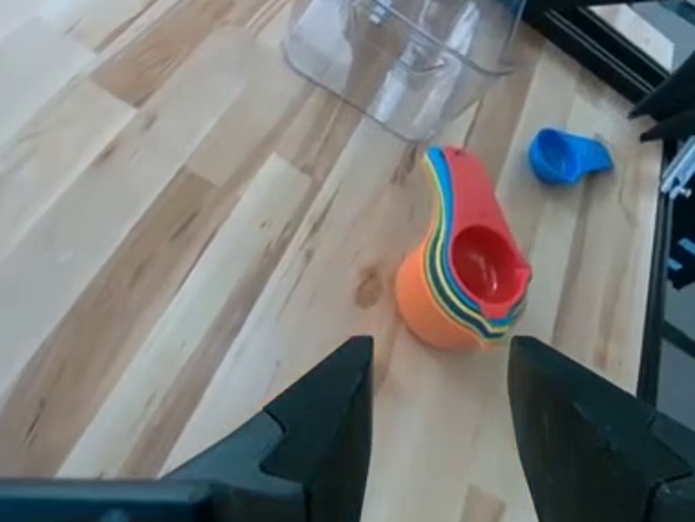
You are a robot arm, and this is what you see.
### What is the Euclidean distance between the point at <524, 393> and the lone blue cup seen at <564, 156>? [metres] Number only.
0.508

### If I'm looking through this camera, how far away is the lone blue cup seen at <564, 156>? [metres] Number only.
0.553

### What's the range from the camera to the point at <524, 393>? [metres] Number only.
0.094

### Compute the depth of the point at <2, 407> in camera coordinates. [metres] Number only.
0.312

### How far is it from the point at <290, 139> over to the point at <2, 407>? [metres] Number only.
0.254

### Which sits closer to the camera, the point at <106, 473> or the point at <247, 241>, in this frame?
point at <106, 473>

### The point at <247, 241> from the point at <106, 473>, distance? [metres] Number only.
0.162

